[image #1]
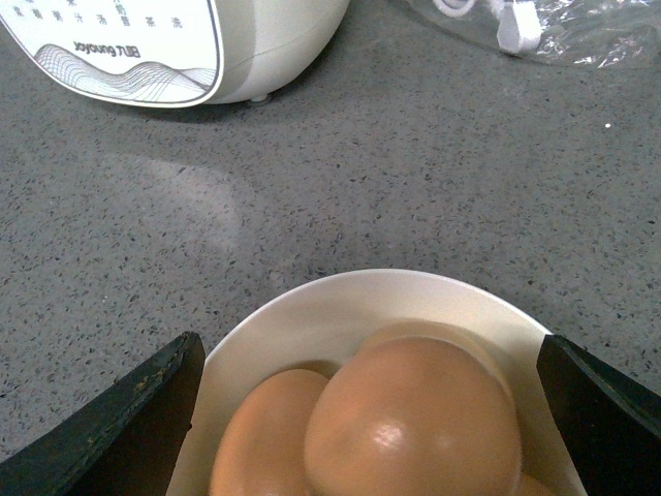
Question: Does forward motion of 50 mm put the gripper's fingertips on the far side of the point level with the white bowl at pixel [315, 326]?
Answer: yes

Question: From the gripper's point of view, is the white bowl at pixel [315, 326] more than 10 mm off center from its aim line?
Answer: yes

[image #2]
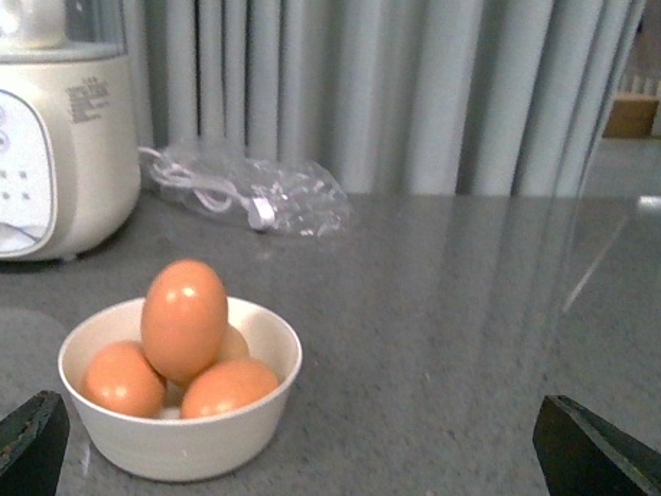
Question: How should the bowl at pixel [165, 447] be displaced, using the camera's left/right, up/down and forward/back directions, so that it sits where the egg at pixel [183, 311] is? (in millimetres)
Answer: 5 to the right; 58 up; 25 forward

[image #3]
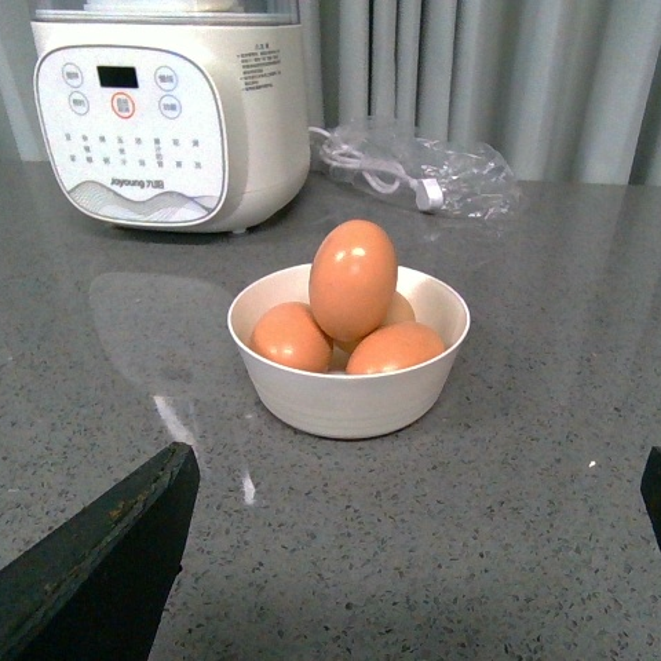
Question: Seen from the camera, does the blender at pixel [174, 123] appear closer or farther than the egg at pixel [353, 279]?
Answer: farther

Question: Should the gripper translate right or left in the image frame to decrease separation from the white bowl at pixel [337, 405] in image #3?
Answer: left

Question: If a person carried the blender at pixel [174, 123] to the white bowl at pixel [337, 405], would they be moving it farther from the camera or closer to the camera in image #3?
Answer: closer

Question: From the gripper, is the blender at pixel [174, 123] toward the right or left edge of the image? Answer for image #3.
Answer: left

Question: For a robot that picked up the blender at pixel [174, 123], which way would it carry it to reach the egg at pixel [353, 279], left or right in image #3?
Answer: right

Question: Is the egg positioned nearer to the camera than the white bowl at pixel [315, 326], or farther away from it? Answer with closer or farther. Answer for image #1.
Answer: closer

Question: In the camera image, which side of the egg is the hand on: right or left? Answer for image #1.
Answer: left

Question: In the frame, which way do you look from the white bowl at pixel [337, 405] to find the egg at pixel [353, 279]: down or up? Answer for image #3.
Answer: up

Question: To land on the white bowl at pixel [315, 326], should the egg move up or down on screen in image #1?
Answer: up

